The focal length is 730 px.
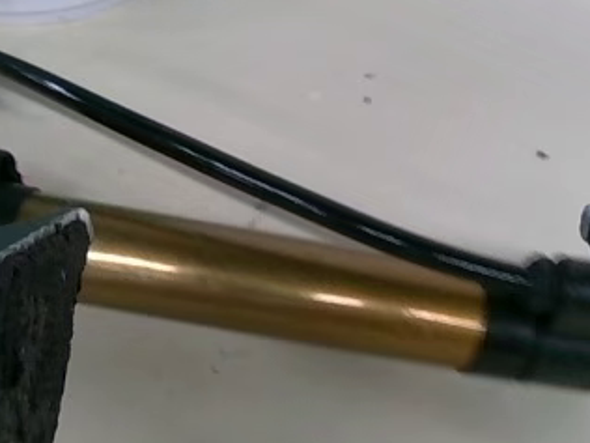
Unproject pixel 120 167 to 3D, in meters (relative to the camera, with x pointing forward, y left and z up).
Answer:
(0.245, 0.059, 0.018)

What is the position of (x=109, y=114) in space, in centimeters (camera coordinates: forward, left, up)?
(24.2, 6.2, 3.6)

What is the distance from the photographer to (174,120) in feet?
0.837

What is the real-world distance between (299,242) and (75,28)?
0.497 feet

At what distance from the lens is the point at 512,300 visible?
191 millimetres

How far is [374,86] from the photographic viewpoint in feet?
0.908

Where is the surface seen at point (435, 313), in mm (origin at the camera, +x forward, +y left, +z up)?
(190, -36, -23)

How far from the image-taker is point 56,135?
254mm

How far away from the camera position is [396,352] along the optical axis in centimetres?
19.3

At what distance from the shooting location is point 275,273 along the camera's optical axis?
0.626 ft

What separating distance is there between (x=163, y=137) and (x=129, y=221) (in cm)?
4.6

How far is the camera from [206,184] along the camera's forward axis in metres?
0.240

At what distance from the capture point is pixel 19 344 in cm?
7.6

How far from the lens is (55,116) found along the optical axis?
0.260 m
